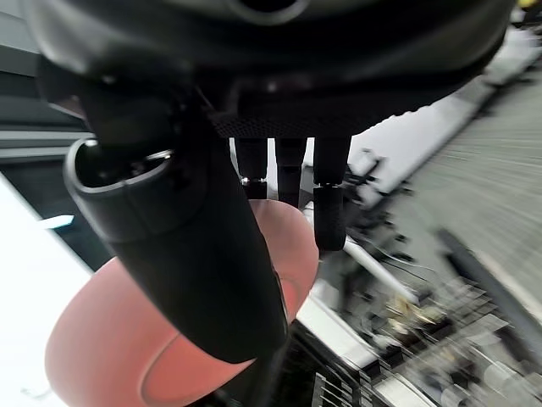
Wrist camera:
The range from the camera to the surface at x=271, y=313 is 7.9 centimeters.
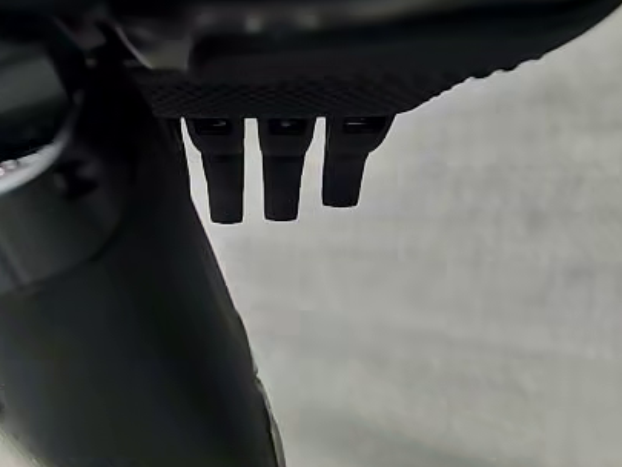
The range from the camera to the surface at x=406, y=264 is 71.9 centimeters.
